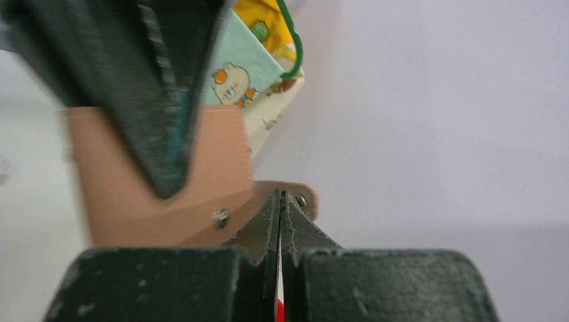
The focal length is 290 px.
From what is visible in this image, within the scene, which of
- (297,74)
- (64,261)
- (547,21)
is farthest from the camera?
(547,21)

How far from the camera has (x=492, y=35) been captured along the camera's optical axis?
23.61 inches

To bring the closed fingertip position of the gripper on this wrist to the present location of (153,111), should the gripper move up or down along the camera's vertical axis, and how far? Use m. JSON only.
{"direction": "up", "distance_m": 0.035}

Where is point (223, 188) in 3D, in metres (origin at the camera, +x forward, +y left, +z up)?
(0.133, 0.027, -0.012)

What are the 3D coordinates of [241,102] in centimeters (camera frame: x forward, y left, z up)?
(51.2, 7.4, 10.4)

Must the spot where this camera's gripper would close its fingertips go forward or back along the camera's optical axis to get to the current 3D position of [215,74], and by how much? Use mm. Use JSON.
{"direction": "forward", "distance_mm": 365}

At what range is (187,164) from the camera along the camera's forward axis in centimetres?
11.6

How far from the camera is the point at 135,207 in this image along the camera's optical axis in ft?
0.351

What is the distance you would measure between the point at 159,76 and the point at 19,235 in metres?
0.363

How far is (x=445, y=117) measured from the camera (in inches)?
25.22

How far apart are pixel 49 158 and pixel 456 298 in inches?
21.49

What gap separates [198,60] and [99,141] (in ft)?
0.163

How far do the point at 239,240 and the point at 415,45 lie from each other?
69.6 cm

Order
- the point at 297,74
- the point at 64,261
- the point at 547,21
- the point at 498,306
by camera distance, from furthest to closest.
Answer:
1. the point at 498,306
2. the point at 547,21
3. the point at 297,74
4. the point at 64,261

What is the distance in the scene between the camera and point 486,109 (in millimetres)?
616

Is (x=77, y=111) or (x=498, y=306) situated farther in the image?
(x=498, y=306)

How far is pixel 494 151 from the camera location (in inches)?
24.45

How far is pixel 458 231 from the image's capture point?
66.0 cm

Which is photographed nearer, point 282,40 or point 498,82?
point 282,40

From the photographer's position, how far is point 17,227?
338mm

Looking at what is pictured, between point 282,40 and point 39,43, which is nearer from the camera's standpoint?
point 39,43

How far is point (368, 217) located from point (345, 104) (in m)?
0.278

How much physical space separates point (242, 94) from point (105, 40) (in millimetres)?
425

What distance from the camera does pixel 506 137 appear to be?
0.612 m

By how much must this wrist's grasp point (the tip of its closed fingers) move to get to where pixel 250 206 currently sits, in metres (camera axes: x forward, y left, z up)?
(-0.007, 0.014, -0.005)

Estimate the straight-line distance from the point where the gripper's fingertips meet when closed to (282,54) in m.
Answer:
0.435

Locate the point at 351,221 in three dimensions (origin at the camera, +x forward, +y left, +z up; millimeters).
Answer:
(721, -171, -148)
